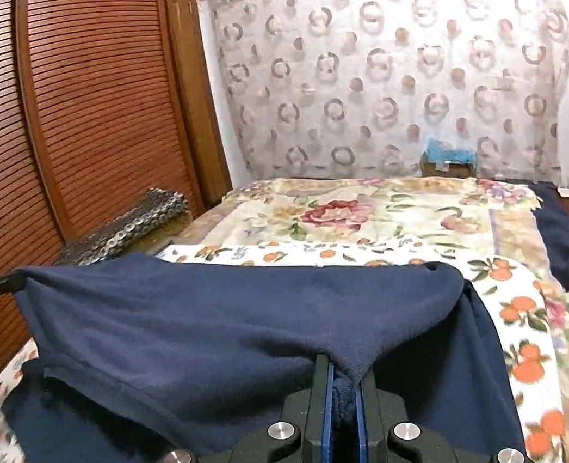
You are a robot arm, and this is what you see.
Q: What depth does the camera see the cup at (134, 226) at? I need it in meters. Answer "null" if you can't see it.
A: null
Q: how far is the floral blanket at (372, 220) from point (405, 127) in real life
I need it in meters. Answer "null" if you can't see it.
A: 1.07 meters
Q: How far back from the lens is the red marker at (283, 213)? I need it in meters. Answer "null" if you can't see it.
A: null
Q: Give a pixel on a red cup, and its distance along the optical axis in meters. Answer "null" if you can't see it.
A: null
